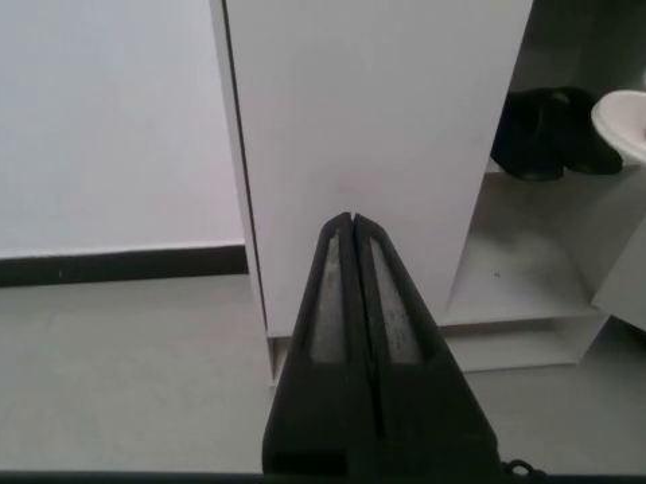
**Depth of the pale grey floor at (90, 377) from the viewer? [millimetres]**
698 mm

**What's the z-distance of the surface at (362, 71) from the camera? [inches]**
14.5 in

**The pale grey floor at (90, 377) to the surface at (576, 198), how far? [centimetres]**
81.4 cm

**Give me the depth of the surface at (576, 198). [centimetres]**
68.5 cm

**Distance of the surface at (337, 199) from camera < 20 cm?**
nope

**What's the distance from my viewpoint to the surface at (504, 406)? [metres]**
0.686 m

